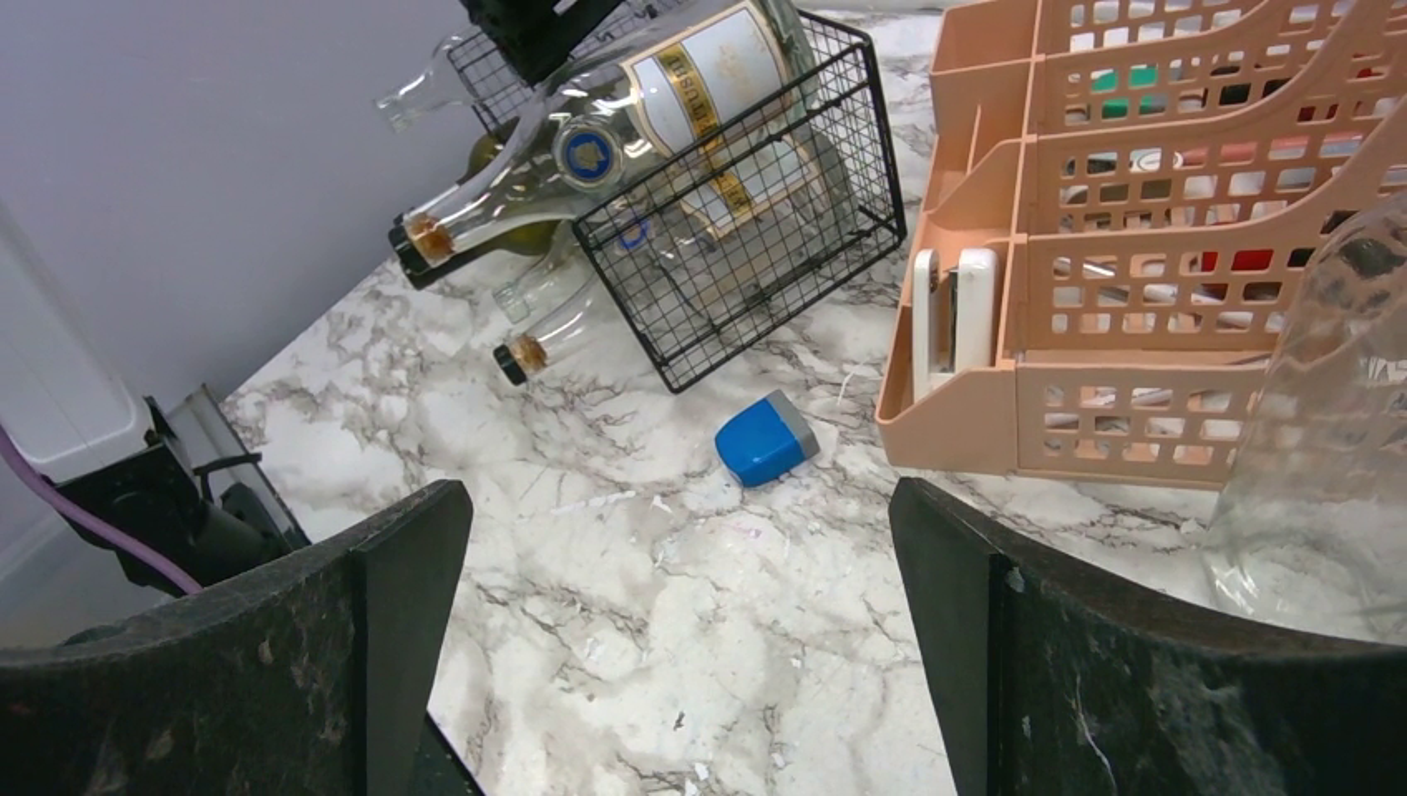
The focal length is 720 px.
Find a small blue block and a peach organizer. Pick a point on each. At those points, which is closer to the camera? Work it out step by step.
Small blue block: at (764, 440), depth ≈ 41.4 cm
Peach organizer: at (1175, 131), depth ≈ 36.3 cm
Compare the depths: 36.3 < 41.4
Closer: peach organizer
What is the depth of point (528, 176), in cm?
39.0
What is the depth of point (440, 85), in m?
0.622
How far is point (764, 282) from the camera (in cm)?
47.8
